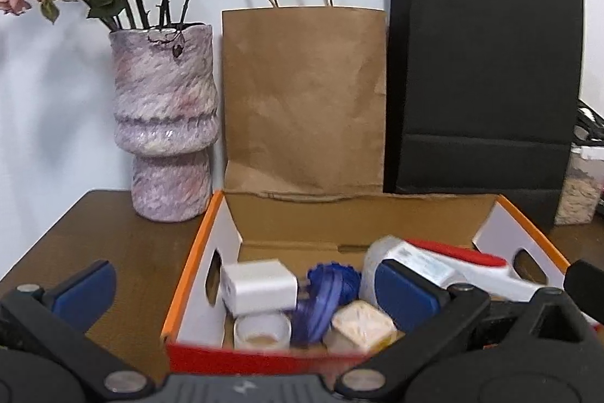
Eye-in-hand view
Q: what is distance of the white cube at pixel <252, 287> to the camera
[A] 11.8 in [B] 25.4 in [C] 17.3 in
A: A
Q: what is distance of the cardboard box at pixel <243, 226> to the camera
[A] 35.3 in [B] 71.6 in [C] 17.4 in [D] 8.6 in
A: C
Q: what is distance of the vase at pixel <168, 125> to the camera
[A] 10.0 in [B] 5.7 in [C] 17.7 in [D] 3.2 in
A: C
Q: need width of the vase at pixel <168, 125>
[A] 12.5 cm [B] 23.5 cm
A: A
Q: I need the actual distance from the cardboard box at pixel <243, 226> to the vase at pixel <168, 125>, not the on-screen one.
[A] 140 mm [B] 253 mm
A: A
